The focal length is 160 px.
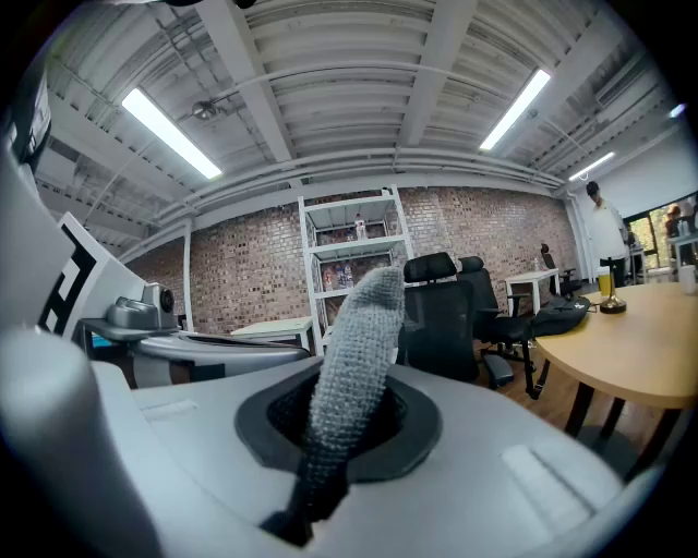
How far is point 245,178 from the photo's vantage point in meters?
1.771

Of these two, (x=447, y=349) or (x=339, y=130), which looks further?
(x=339, y=130)

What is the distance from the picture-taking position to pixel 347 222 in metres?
2.101

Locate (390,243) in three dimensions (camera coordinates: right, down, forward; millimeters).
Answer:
(471, -329, 1653)

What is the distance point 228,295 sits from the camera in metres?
2.133

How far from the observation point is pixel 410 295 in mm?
1072

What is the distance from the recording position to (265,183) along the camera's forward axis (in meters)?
1.986

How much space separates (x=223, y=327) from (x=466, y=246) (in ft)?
12.778

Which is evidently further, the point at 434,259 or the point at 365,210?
the point at 365,210

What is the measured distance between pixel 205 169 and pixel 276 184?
103.1 cm

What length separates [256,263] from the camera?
216.9 centimetres

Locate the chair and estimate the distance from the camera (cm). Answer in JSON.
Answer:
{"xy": [442, 317], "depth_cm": 89.1}

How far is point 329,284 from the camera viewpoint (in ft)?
5.154

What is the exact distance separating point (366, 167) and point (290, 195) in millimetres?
1166

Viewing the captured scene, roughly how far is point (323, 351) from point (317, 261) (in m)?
1.140

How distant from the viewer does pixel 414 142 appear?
5.665ft

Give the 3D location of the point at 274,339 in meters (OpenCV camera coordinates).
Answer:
(-0.712, 0.645, 1.519)

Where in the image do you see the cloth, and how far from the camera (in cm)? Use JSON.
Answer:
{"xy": [354, 350], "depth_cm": 7.6}

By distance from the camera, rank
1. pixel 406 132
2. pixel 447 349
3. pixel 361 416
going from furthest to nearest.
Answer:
pixel 406 132, pixel 447 349, pixel 361 416
